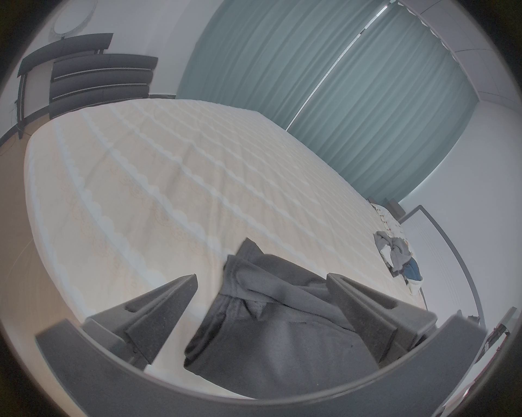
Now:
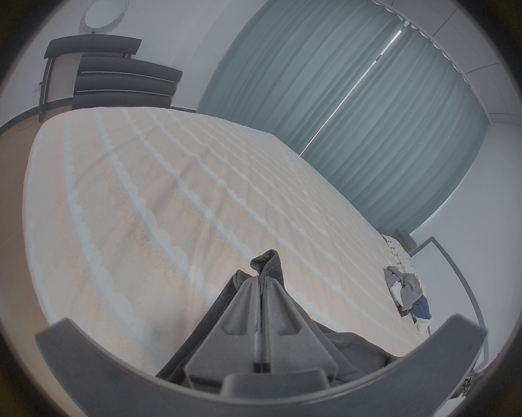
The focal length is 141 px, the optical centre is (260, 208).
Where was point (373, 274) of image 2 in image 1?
[364, 238]
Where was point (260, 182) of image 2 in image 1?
[253, 160]
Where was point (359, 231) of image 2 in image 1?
[348, 200]
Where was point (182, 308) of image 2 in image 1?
[208, 270]
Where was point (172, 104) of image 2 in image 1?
[150, 92]
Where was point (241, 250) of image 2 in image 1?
[247, 219]
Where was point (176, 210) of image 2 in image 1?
[186, 192]
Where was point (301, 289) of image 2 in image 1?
[300, 249]
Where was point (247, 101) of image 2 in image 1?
[229, 80]
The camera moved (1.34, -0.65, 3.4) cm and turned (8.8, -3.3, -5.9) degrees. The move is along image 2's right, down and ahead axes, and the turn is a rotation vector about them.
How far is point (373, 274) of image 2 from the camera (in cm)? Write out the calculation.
Match in image 1: (364, 238)
Lens distortion: too large to triangulate
Estimated depth ≈ 39.8 cm
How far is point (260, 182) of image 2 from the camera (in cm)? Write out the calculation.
Match in image 1: (253, 160)
Lens distortion: small
Corrected for the turn = (253, 160) rotated by (-8.8, 3.3, 5.9) degrees = (265, 183)
Shift in x = 265 − 260 = 5 px, too small to triangulate
Estimated depth ≈ 36.3 cm
